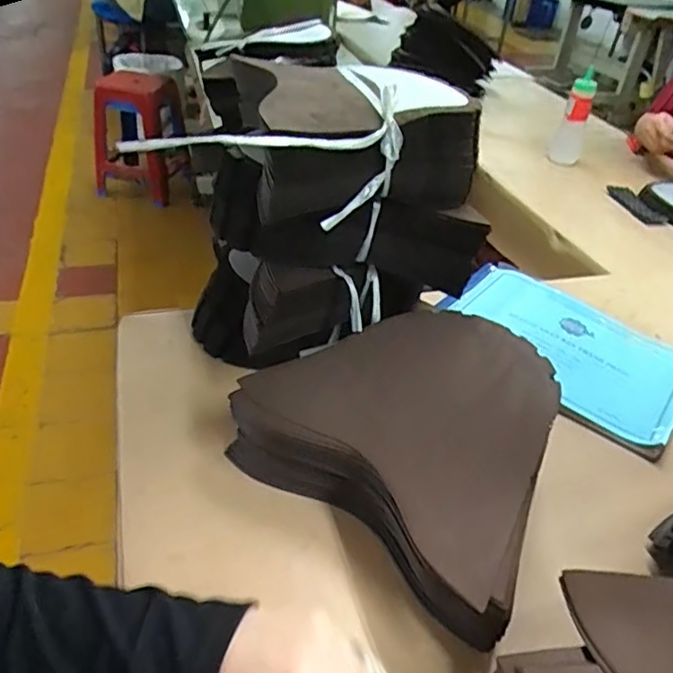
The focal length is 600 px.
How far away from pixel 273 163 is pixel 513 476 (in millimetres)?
296

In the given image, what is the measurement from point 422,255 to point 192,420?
10.75 inches

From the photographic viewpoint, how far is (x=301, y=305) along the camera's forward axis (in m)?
0.568

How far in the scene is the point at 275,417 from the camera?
50.7cm

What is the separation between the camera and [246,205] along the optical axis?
1.908 ft

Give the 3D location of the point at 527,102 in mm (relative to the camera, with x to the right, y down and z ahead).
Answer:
(488, -598, 1535)

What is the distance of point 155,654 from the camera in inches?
13.02

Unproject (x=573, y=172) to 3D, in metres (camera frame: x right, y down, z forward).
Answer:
(0.502, -0.347, 1.271)

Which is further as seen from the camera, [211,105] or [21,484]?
[21,484]

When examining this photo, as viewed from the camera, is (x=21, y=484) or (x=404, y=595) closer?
(x=404, y=595)

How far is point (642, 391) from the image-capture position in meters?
0.659

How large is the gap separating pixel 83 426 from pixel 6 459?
17.6 cm

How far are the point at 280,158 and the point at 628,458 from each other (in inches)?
16.81

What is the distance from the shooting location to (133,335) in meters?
0.633

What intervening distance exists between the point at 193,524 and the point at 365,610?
0.160 metres

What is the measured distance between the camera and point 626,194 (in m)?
1.119

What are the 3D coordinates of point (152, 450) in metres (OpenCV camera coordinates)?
(-0.170, 0.106, 0.556)

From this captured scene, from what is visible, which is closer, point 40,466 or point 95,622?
point 95,622

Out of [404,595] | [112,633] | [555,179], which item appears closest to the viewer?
[112,633]

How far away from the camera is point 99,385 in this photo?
5.017ft

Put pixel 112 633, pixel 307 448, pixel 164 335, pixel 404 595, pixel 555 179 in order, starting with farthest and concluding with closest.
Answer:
pixel 555 179, pixel 164 335, pixel 307 448, pixel 404 595, pixel 112 633

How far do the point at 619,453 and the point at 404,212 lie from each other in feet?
1.017

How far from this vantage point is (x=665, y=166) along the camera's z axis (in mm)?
1288
